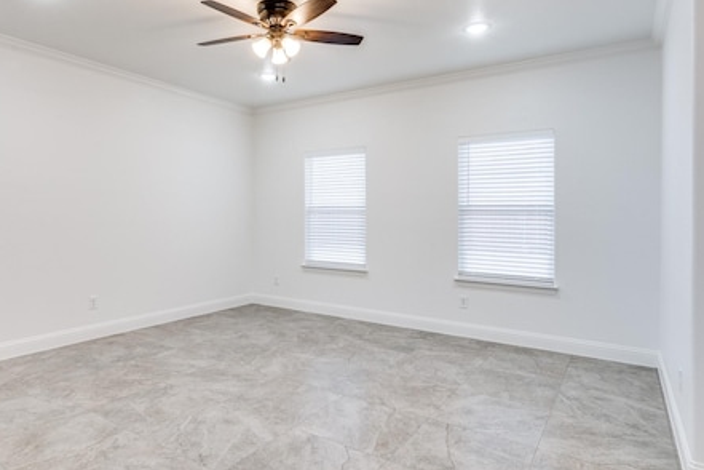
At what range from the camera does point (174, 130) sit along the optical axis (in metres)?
5.33

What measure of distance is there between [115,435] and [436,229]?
12.0 feet

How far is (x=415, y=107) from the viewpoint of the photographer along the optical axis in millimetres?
5328

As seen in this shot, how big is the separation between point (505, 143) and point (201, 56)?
3153 millimetres

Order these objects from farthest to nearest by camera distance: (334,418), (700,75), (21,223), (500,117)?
(500,117) > (21,223) > (334,418) > (700,75)

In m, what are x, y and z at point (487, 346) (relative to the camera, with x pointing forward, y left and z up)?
(4.88, -1.28, -1.06)

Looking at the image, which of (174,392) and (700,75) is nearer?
(700,75)

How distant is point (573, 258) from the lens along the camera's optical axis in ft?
15.3

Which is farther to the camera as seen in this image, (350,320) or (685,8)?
(350,320)

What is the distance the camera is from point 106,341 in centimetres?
449

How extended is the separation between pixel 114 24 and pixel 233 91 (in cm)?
219

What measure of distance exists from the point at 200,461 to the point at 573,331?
3.58 m

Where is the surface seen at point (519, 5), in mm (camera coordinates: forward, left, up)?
(3447, -1188, 1662)

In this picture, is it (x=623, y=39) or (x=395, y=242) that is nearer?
(x=623, y=39)

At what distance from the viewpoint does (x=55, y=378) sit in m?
3.47

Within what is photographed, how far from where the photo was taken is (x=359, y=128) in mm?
5691

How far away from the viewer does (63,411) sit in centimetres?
294

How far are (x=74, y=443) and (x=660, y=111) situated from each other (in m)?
4.98

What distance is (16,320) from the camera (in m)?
3.87

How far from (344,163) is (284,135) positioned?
3.32 ft

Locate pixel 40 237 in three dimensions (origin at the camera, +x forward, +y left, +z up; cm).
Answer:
(402, 290, -3)

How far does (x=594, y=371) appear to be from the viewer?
422 centimetres

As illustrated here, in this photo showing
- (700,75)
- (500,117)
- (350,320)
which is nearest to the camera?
(700,75)
